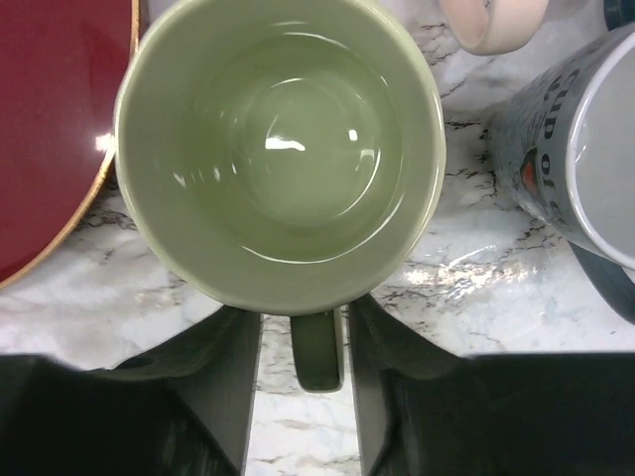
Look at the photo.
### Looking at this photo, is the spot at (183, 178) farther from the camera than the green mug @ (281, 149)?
no

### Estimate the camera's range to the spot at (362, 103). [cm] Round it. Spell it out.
fourteen centimetres

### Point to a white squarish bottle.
not found

